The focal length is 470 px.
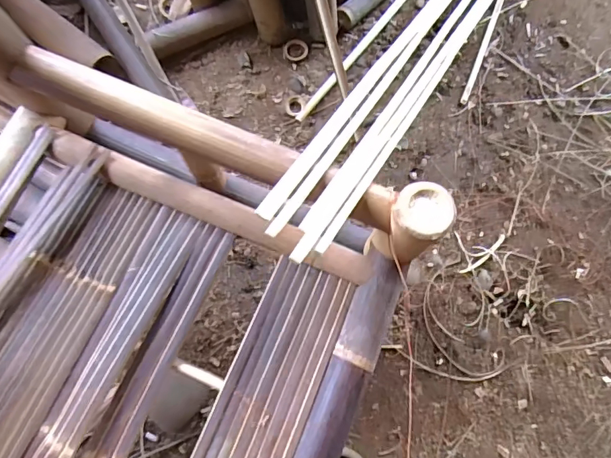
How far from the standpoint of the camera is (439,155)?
1133mm

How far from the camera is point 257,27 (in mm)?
1162

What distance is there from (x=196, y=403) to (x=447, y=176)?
2.501 feet

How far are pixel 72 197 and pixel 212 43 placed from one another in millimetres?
601

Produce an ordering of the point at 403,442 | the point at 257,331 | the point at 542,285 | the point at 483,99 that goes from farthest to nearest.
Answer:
the point at 483,99
the point at 542,285
the point at 403,442
the point at 257,331

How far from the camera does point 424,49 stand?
34.35 inches

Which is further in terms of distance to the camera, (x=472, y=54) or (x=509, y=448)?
(x=472, y=54)

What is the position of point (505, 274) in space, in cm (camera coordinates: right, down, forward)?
(46.2, 10.5, 107.0)

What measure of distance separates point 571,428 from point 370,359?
61.0 centimetres

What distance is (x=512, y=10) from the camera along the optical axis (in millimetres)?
1235

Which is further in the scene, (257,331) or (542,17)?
(542,17)

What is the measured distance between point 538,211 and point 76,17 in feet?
3.990

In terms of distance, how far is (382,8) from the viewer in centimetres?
122.2

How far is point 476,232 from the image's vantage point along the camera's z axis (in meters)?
1.098

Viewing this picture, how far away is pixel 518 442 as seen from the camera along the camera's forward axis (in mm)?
996

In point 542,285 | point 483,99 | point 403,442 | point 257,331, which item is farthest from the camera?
point 483,99

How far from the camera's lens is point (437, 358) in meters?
1.026

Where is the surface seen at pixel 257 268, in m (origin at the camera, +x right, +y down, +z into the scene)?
(-0.110, 0.091, 1.085)

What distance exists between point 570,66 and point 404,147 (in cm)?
49.5

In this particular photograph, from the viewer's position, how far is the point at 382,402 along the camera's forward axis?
3.294ft

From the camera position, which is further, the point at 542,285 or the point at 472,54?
the point at 472,54

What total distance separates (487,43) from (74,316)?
3.758 feet

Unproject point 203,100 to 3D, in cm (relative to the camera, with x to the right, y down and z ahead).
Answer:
(-25.2, -31.7, 115.8)
